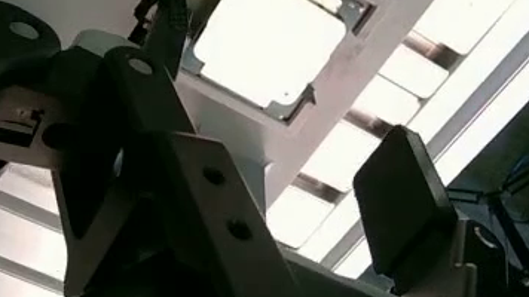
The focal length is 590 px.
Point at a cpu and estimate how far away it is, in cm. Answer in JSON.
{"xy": [269, 39], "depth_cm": 20.4}
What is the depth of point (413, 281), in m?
0.12
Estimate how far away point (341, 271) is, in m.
0.29
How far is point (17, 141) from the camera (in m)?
0.10
